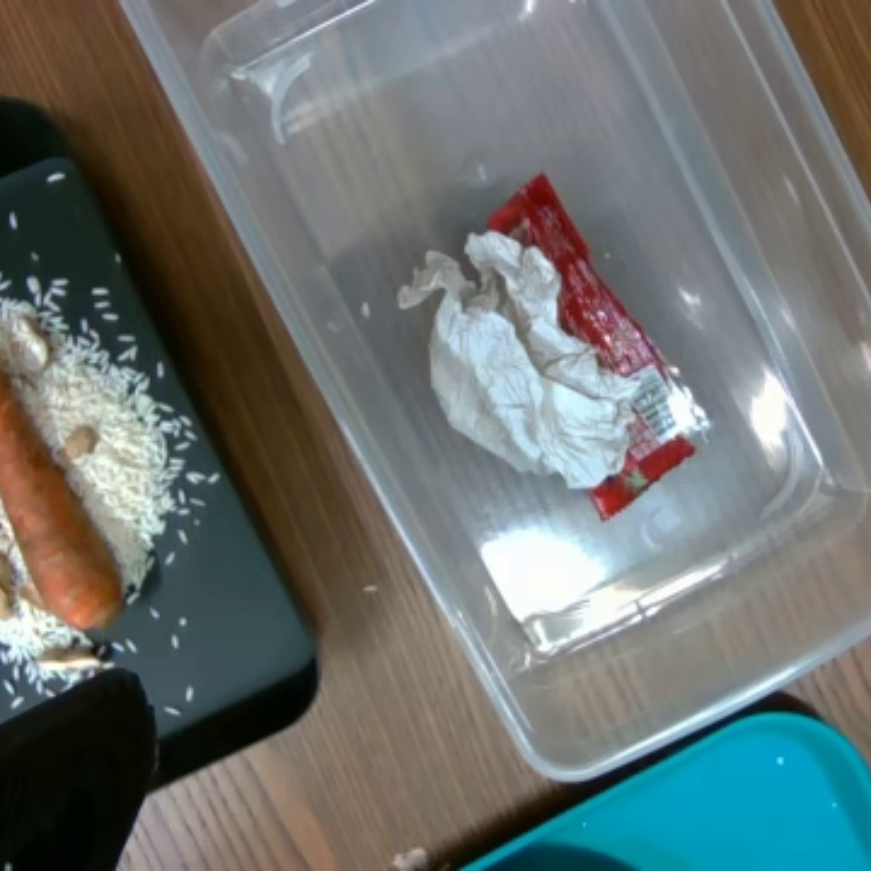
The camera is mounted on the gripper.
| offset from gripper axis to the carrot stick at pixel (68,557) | left 19 cm; down 11 cm |
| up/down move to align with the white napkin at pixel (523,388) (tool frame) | down 4 cm |
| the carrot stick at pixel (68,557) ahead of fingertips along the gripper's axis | 19 cm |
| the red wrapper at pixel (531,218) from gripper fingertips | 24 cm |
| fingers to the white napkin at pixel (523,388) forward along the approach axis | 20 cm |
